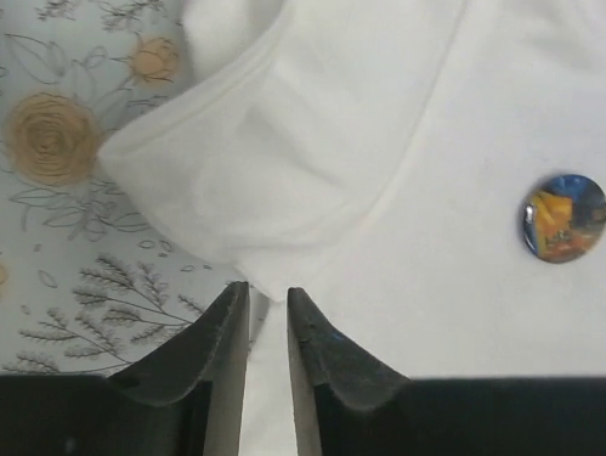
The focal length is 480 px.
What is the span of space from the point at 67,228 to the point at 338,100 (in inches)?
5.23

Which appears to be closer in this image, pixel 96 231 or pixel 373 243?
pixel 96 231

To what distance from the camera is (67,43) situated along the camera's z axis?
19.2 cm

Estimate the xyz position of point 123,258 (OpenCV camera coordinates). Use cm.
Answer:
(-8.1, 1.4, 21.0)

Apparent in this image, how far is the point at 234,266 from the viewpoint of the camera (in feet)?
0.719

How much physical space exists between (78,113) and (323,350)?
0.531ft

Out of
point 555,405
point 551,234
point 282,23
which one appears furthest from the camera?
point 551,234

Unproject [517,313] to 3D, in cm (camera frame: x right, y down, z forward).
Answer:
(10.9, 4.3, 24.7)

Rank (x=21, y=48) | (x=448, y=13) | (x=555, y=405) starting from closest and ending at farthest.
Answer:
(x=555, y=405), (x=21, y=48), (x=448, y=13)

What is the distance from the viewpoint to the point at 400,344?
239mm

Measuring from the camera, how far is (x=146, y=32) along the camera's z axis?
197mm

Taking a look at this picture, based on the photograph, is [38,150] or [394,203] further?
[394,203]

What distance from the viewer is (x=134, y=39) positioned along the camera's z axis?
0.196 m

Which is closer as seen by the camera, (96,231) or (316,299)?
(96,231)

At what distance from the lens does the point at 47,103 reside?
0.194m

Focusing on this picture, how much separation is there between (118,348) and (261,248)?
8.2cm

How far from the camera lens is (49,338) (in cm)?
21.0

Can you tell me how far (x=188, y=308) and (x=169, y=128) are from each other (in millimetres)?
96

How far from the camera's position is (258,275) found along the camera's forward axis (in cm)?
22.0

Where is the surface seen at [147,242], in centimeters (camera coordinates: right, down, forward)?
(-7.0, 0.7, 21.1)

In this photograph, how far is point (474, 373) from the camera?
0.248m

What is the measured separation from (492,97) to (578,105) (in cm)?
4.4

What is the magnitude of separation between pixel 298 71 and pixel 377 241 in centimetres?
8.5
